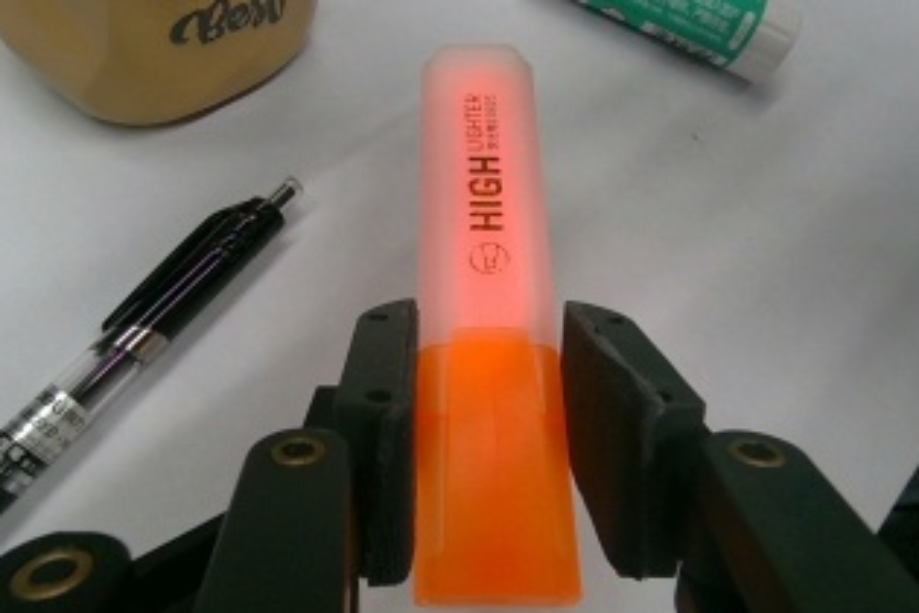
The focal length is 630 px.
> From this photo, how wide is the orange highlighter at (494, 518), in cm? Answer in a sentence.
To fit around the orange highlighter at (494, 518), the fingers should spread 2.1 cm.
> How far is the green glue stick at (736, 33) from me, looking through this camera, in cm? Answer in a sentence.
The camera sees the green glue stick at (736, 33) at a depth of 21.2 cm.
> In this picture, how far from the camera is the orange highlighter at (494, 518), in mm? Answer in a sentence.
From the viewpoint of this photo, the orange highlighter at (494, 518) is 81 mm away.
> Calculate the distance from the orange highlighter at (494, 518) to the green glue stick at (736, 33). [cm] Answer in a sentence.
Measured in 3D, the distance from the orange highlighter at (494, 518) to the green glue stick at (736, 33) is 20.5 cm.
